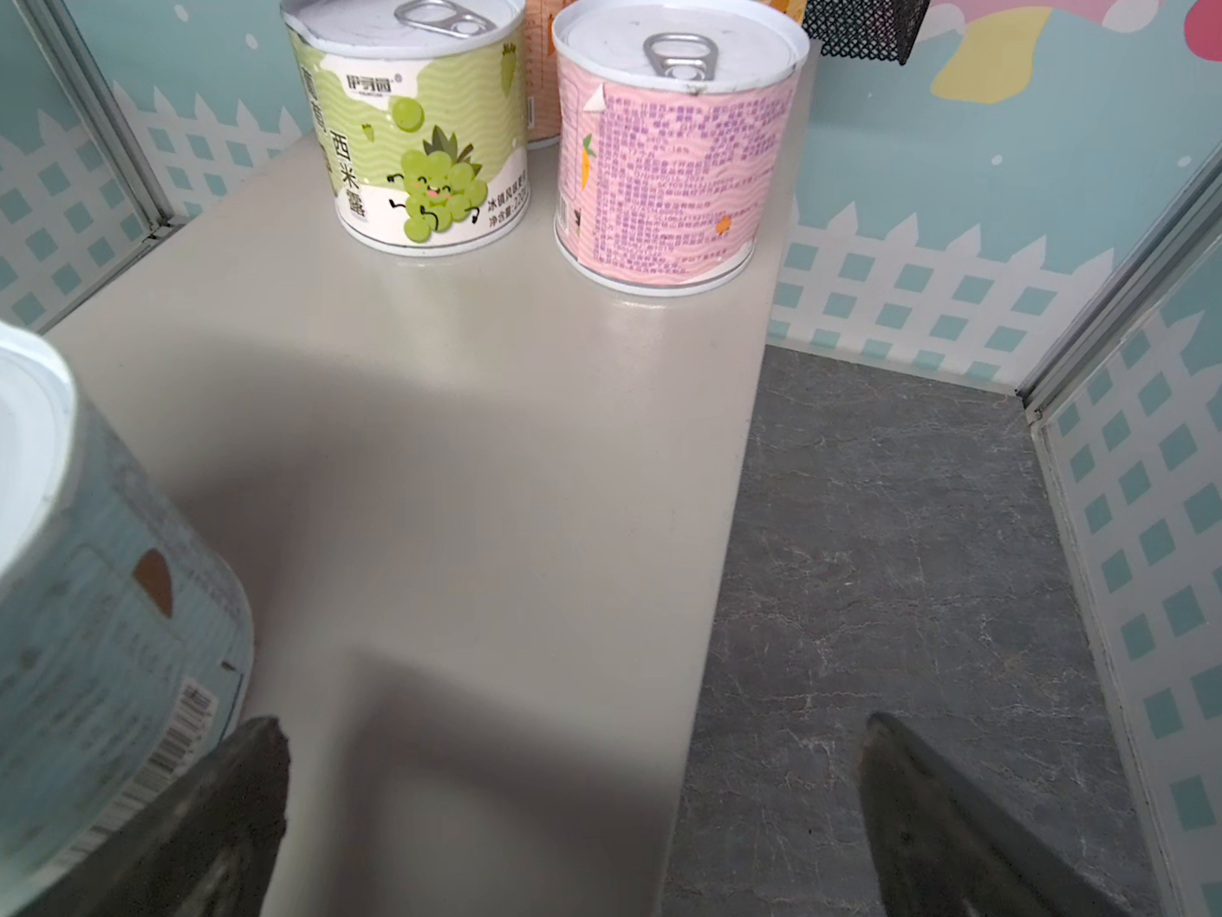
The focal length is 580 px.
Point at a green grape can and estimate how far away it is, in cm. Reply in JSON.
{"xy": [404, 34], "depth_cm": 17.3}
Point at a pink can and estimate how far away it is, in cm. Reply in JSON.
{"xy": [675, 63], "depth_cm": 16.2}
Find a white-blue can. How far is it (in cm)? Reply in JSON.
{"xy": [5, 619], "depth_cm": 6.6}
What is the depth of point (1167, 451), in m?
0.510
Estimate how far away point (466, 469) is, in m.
0.152
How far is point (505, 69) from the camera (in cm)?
17.7
